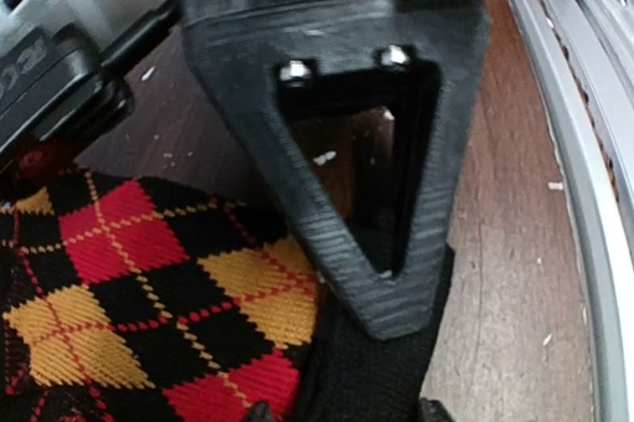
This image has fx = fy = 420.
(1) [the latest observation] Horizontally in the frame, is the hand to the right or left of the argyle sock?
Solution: right
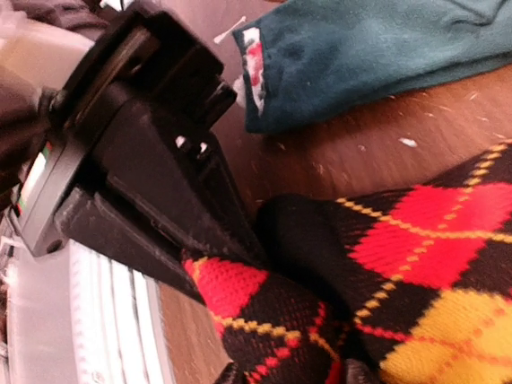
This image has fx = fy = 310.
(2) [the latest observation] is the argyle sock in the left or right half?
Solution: right
